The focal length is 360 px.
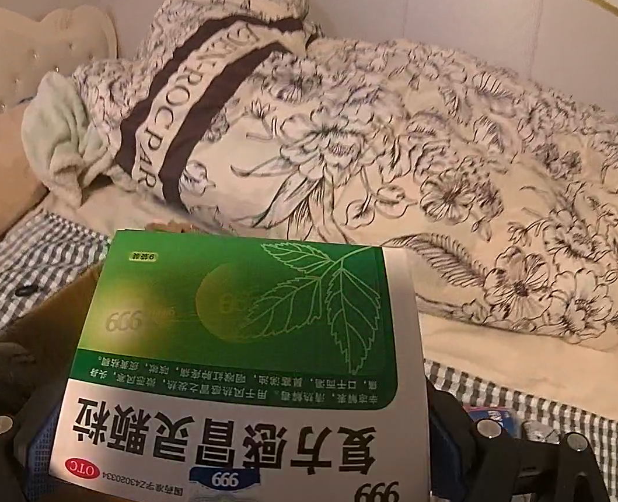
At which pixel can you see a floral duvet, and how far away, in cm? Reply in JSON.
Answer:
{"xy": [480, 221], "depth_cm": 39.8}

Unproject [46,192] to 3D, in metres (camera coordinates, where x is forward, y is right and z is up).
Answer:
(0.564, -0.507, 0.118)

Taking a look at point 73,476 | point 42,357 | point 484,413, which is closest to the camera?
point 73,476

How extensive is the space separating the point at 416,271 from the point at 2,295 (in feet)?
1.79

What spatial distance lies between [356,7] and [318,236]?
0.87m

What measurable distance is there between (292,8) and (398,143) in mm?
480

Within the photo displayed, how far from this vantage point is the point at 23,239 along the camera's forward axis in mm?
456

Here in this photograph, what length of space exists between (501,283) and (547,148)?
313 mm

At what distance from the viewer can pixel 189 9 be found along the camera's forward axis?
1.906 ft

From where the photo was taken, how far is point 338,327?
93mm

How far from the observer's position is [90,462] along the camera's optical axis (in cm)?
6.2

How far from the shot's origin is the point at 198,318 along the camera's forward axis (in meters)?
0.09

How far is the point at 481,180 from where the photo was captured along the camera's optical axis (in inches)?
16.29

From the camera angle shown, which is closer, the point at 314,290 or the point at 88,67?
the point at 314,290

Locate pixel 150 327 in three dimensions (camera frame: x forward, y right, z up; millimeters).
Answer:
(85, -40, -20)

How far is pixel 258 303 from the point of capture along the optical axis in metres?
0.09

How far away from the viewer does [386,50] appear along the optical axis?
591 mm

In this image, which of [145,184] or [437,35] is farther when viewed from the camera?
[437,35]
